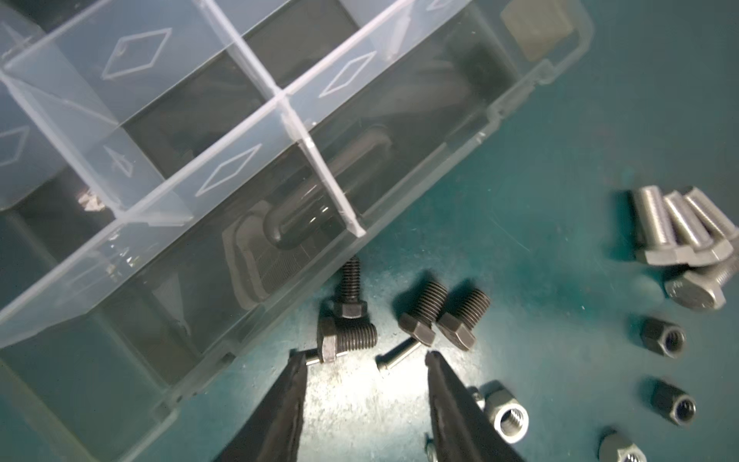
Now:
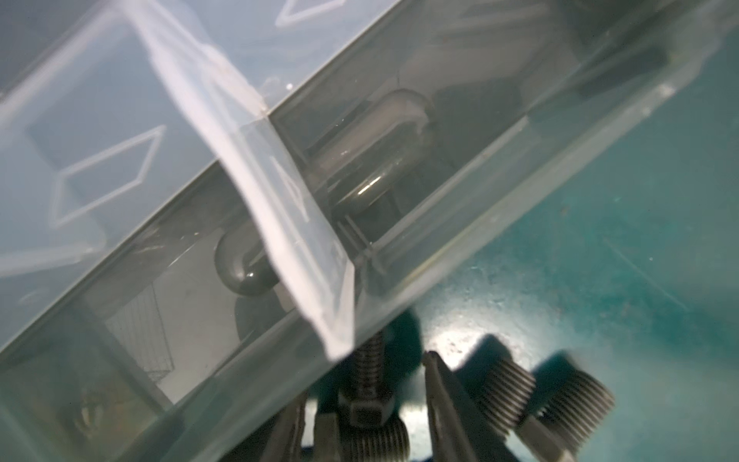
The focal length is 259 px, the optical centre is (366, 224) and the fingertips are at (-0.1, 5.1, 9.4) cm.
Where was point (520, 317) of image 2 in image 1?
[440, 259]
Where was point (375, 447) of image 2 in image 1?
[356, 334]
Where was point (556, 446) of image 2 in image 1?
[458, 323]
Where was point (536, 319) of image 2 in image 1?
[450, 260]
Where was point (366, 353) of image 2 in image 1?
[351, 271]
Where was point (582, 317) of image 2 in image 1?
[475, 258]
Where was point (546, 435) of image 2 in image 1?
[453, 319]
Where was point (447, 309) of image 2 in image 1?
[398, 256]
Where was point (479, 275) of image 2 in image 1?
[415, 234]
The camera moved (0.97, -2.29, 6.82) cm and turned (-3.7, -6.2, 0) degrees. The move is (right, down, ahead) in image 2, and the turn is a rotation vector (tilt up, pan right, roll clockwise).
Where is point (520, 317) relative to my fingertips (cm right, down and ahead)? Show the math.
Same point in image 1: (440, 259)
Lens distortion: small
Without the rotation = (440, 259) rotated by (3.7, 6.2, 0) degrees = (471, 243)
Disparity in y = 243 − 317 = -74 px
Pixels from centre = 243 − 224 = 19 px
Depth = (focal length × move down − pixels from centre × move ahead) / disparity = (259 × (-2.29) − 19 × 6.82) / (-74) = (-593.11 − 129.58) / (-74) = -722.69 / (-74) = 9.8 cm
Right of the camera ≈ 5.8 cm
Down from the camera ≈ 3.3 cm
Offset = (right, down, depth) − fingertips = (5.8, 3.3, 9.8) − (-0.1, 5.1, 9.4) = (5.9, -1.8, 0.4) cm
Is that point where the fingertips would close? no
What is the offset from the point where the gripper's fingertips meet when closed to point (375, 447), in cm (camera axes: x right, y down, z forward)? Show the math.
Same point in image 1: (356, 334)
Lens distortion: small
Without the rotation = (356, 334) rotated by (3.7, 6.2, 0) degrees = (384, 315)
Disparity in y = 315 − 447 = -132 px
Pixels from centre = 315 − 224 = 91 px
Depth = (focal length × move down − pixels from centre × move ahead) / disparity = (259 × (-2.29) − 91 × 6.82) / (-132) = (-593.11 − 620.62) / (-132) = -1213.73 / (-132) = 9.2 cm
Right of the camera ≈ 0.3 cm
Down from the camera ≈ 7.4 cm
Offset = (right, down, depth) − fingertips = (0.3, 7.4, 9.2) − (-0.1, 5.1, 9.4) = (0.4, 2.3, -0.2) cm
Is that point where the fingertips would close? no
